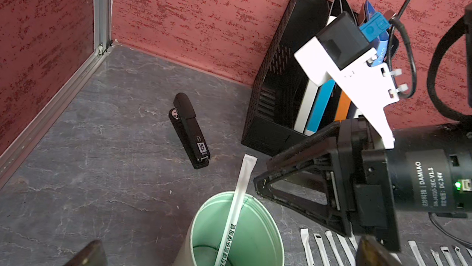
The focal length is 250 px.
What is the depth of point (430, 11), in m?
0.617
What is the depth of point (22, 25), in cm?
40.5
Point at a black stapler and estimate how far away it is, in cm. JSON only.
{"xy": [182, 115], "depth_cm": 50.7}
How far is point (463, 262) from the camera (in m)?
0.544
